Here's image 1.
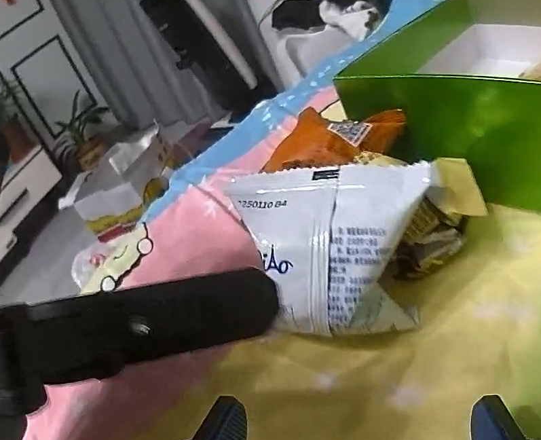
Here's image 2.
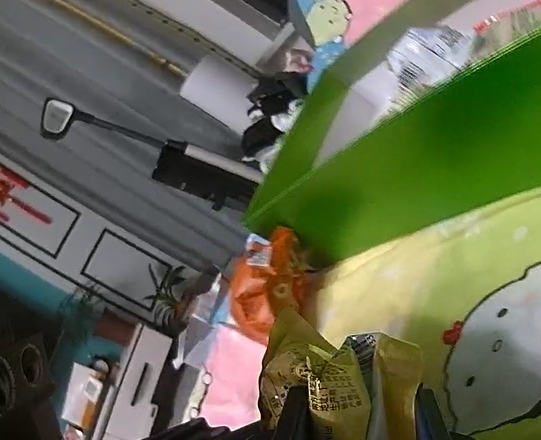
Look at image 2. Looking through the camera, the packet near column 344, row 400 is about 10.6 cm away.
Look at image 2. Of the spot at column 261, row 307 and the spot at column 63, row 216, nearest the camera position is the spot at column 261, row 307.
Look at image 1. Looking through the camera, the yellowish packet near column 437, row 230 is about 15.2 cm away.
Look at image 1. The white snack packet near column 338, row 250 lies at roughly 13.7 cm from the camera.
